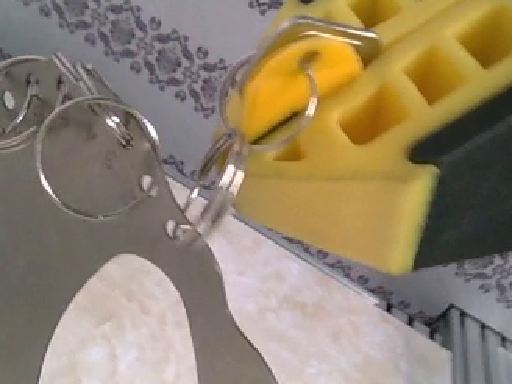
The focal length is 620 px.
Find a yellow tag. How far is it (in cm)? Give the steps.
Position in the image: (277, 92)
Endpoints: (231, 117), (350, 43)
Apparent size = √((350 − 231)² + (117 − 43)²) = 140 px
True size ≈ 2.4 cm
Distance from the camera = focal length × true size / apparent size = 620 × 2.4 / 140 = 10.6 cm
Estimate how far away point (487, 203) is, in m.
0.111
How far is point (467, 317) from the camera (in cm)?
73.2
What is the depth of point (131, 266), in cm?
52.0
